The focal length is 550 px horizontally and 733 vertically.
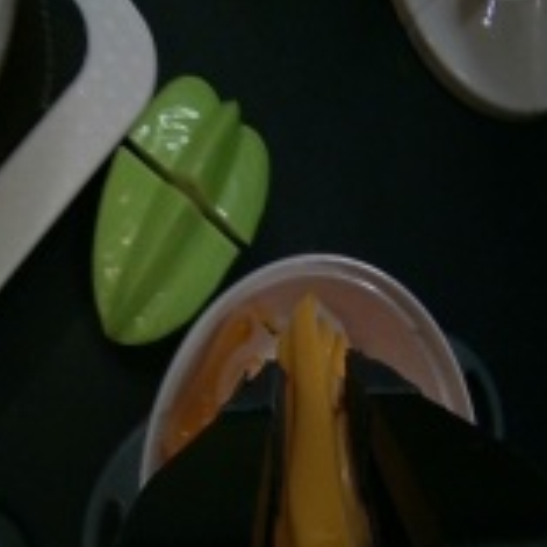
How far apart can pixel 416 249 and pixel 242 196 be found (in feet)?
0.28

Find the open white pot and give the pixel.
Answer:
(203, 367)

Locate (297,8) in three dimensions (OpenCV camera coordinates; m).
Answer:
(0.010, -0.082, 0.231)

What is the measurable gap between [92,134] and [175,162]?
2.9 centimetres

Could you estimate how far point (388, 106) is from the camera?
0.778 feet

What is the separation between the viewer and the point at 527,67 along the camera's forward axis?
0.24m

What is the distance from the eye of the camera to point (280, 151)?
0.736 ft

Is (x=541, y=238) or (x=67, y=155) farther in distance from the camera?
(x=541, y=238)

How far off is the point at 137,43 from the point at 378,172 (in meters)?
0.10

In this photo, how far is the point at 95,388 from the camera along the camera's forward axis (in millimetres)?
201

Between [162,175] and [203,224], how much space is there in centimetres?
1.9

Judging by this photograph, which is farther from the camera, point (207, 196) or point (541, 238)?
point (541, 238)

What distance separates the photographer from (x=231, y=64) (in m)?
0.22

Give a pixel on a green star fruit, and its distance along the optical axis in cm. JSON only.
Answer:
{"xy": [182, 207], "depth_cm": 18.7}

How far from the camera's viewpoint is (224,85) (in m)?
0.22

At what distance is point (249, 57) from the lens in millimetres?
225

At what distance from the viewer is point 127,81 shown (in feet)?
0.63

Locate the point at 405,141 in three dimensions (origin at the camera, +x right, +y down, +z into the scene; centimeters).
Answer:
(5.7, -4.3, 23.8)
